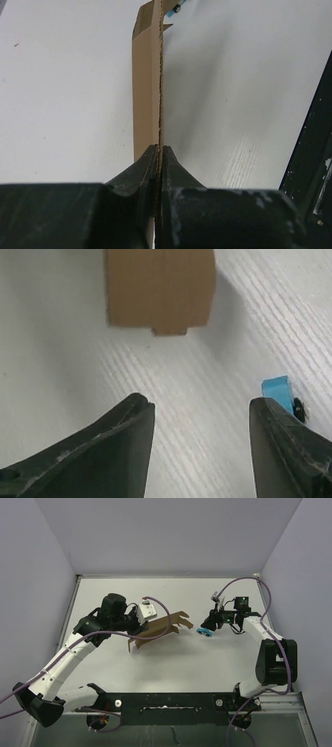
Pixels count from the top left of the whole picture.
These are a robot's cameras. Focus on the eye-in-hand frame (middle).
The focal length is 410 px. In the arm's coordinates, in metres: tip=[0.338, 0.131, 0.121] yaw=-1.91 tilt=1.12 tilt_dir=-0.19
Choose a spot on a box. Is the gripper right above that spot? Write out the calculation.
Box: at (158, 264)
Spot straight below the gripper: (254, 421)
Offset right in the image ~ -0.024 m
Offset up in the image ~ 0.064 m
Image right, in the arm's axes = (cos(yaw), sin(yaw)) = (cos(-1.91), sin(-1.91)) = (-0.333, -0.943)
Image up, in the arm's axes = (-sin(yaw), cos(yaw)) = (0.943, -0.333)
Move = offset right * image right + offset up * image up = -0.024 * (-0.333, -0.943) + 0.064 * (0.943, -0.333) = (0.068, 0.001) m
Goal = tip + move = (0.338, 0.131) + (0.068, 0.001) = (0.406, 0.132) m
Length of the move = sqrt(0.068**2 + 0.001**2) = 0.068 m
Lined up (within 0.02 m)? 0.068 >= 0.02, so no
